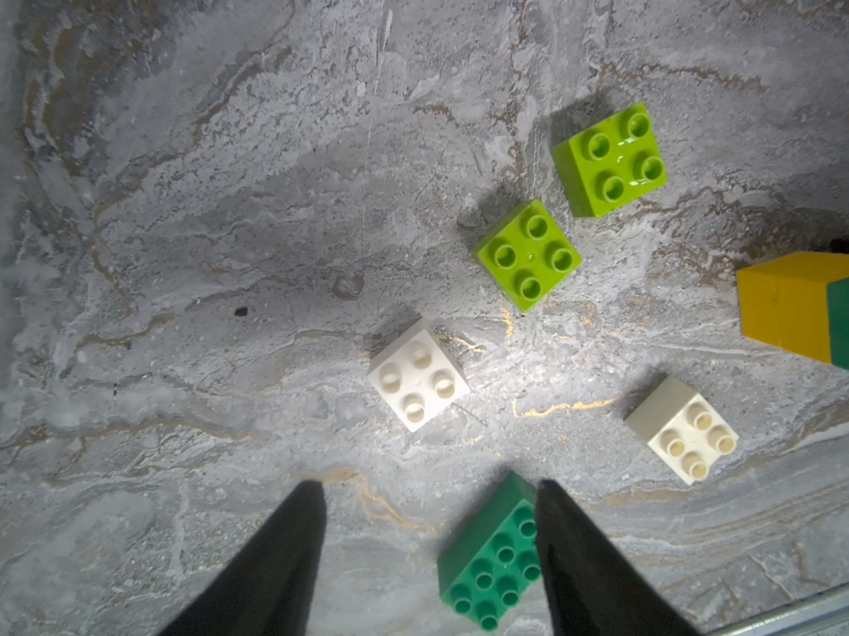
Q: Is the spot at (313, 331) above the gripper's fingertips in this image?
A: yes
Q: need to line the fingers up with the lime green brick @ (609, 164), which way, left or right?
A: right
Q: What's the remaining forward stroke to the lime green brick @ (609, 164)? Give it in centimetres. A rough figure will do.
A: around 9 cm
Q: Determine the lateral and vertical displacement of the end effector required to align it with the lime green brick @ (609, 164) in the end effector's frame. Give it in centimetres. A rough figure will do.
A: right: 7 cm / up: 7 cm
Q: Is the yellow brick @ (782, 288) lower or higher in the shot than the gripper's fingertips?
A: higher
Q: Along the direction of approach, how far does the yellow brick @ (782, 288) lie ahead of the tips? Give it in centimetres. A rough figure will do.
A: around 7 cm
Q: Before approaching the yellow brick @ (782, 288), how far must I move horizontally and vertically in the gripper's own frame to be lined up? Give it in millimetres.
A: right: 145 mm / up: 27 mm
